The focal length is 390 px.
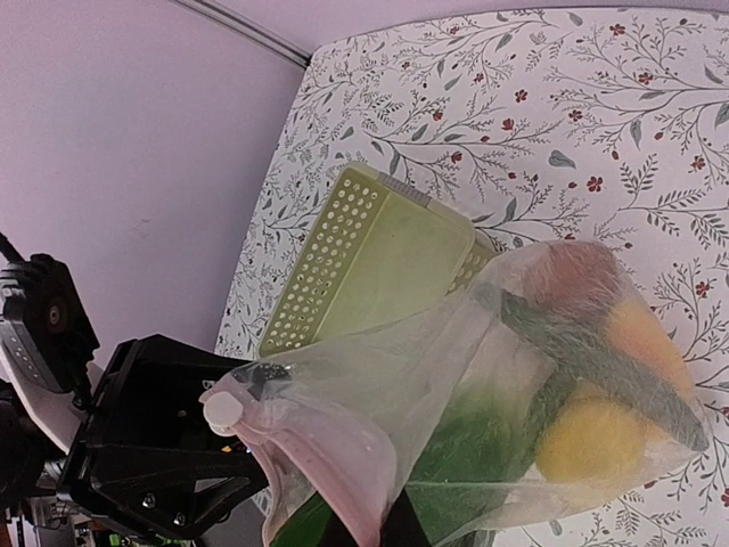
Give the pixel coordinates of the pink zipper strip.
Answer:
(342, 479)

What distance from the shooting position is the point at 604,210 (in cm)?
31.3

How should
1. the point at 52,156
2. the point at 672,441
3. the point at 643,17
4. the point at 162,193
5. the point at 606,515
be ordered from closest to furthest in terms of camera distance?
the point at 672,441, the point at 606,515, the point at 643,17, the point at 52,156, the point at 162,193

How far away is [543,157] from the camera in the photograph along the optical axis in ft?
1.196

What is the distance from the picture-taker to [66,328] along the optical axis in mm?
128

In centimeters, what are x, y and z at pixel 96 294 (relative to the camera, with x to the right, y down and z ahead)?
(-51.8, 4.4, 62.1)

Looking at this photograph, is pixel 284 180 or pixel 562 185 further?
pixel 284 180

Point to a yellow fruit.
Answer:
(604,439)

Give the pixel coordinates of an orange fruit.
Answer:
(646, 328)

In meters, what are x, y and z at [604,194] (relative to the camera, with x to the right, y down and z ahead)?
(0.224, -0.073, 0.315)

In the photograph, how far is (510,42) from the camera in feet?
1.338

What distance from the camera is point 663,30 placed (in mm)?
272

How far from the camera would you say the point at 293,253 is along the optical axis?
634 mm

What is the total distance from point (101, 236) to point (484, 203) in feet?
2.141

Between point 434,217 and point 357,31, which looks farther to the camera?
point 357,31

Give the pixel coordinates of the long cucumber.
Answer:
[592,365]

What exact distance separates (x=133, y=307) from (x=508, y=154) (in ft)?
2.333

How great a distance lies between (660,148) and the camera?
0.911ft

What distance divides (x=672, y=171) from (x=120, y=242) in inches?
32.69

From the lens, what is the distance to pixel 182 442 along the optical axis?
0.178 metres

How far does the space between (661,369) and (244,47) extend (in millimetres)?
861
